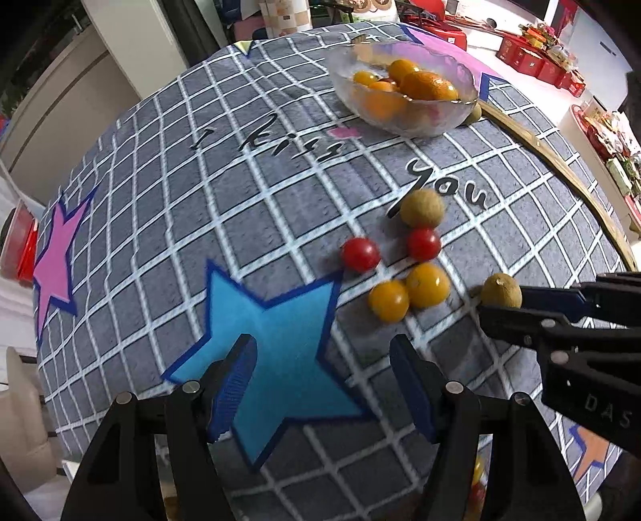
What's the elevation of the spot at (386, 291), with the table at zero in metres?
Its height is 0.016 m.
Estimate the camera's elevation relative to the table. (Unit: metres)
The camera is at 0.137 m.
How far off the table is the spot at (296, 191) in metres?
Its height is 0.000 m.
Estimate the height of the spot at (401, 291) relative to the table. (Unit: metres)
It's 0.016 m up.
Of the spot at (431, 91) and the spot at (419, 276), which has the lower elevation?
The spot at (419, 276) is lower.
